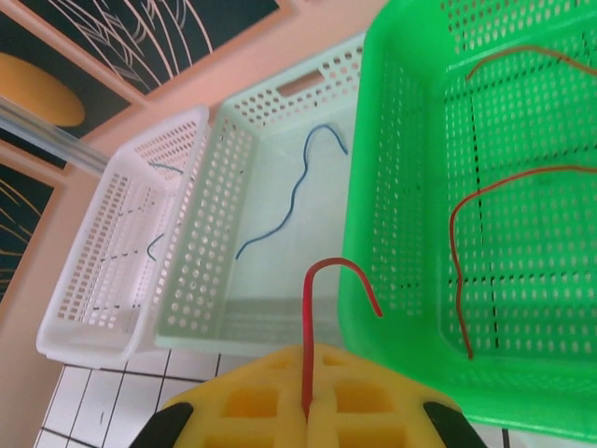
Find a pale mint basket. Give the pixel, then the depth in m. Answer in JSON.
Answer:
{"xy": [187, 327], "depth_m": 0.421}

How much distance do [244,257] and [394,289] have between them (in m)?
0.243

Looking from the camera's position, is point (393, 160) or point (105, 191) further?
point (105, 191)

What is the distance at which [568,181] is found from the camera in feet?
0.934

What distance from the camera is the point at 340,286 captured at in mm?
260

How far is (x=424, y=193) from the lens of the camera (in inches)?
13.51

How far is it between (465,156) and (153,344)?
1.208 ft

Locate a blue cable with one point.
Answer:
[292, 201]

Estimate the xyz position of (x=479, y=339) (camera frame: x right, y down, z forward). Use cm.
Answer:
(13.9, 8.5, 27.9)

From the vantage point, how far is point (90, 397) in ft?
1.856

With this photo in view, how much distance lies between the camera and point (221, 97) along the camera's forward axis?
2.037ft

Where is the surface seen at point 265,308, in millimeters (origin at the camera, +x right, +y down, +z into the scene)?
(-38, 92, 422)

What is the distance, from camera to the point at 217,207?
0.483 meters

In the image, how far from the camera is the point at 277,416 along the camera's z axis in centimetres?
6.1

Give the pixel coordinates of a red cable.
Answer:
[308, 317]

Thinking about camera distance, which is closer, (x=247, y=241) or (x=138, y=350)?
(x=138, y=350)

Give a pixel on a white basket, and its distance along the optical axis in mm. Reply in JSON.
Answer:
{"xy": [79, 327], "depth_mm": 543}

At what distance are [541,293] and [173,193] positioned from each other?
1.882ft

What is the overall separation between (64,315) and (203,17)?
0.468 metres

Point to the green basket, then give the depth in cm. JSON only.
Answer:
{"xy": [392, 308], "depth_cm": 27.3}

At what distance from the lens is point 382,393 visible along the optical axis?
0.069 m

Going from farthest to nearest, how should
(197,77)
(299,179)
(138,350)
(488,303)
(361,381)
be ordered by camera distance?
1. (197,77)
2. (299,179)
3. (138,350)
4. (488,303)
5. (361,381)
